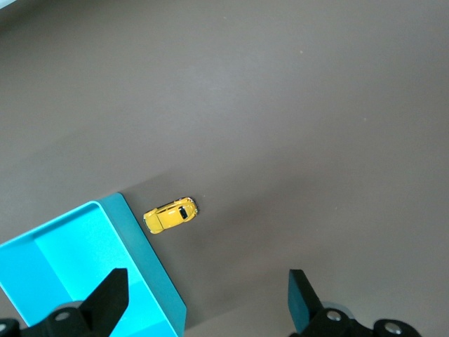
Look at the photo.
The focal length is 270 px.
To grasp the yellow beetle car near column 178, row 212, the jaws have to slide left.
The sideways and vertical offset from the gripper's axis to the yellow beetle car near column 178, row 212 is 3.3 inches left and 1.9 inches down.
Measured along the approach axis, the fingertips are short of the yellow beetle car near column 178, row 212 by 14.1 inches.
